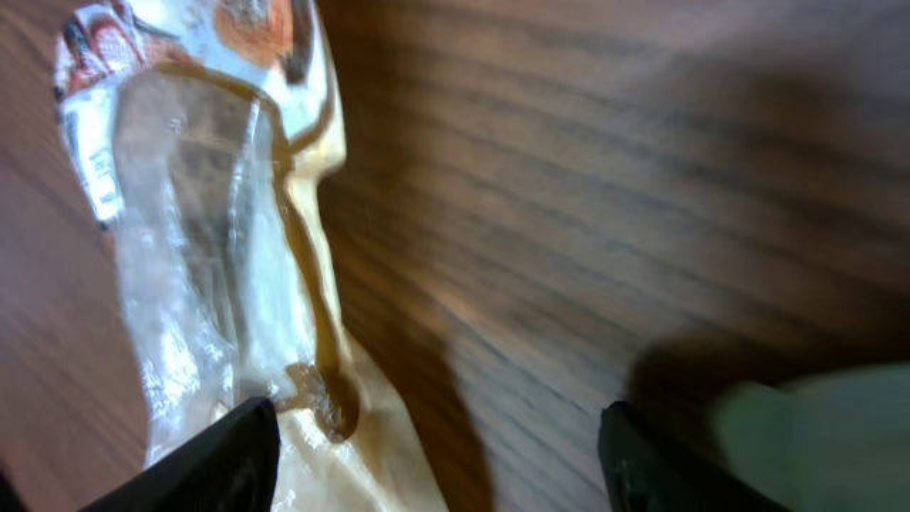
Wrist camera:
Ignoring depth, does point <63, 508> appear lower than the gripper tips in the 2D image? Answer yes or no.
yes
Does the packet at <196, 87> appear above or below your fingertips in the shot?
above
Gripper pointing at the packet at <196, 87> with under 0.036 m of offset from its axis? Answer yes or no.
no
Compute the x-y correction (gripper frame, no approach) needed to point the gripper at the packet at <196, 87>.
0.066 m to the left, 0.061 m up
